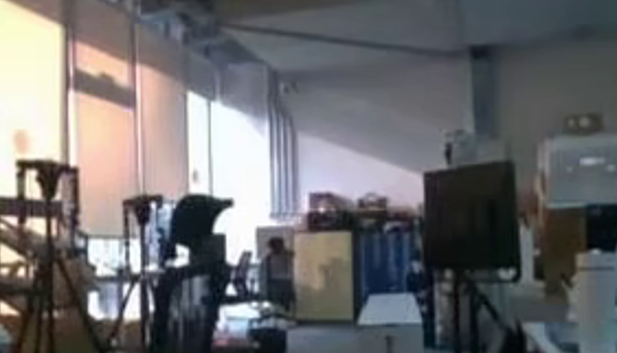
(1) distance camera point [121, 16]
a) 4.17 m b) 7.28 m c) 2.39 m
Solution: b)
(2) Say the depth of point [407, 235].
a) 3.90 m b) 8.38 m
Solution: b)
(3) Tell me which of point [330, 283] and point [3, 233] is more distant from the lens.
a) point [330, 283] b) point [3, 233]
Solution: a)
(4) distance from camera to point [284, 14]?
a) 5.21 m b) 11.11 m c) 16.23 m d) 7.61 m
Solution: d)
